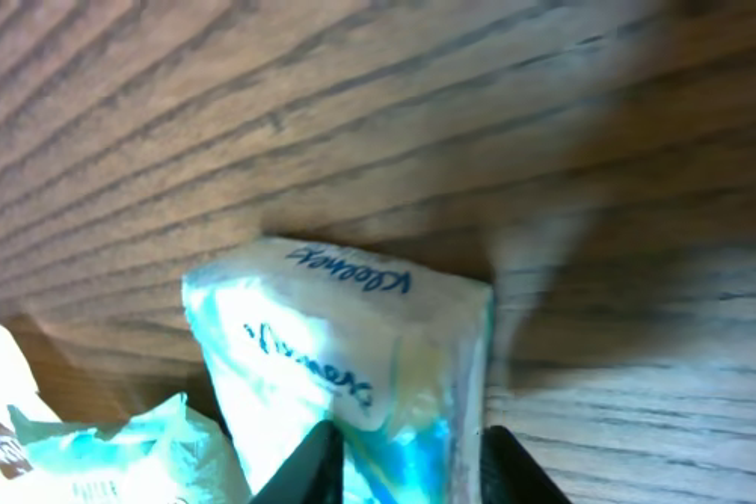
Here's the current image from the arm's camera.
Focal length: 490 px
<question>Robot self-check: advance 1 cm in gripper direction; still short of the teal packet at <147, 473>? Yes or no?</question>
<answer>yes</answer>
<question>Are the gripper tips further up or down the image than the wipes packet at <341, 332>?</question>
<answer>down</answer>
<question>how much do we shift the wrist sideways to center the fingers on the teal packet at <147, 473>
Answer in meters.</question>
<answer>left: 0.074 m</answer>
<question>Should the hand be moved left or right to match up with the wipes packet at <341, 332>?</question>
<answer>left</answer>
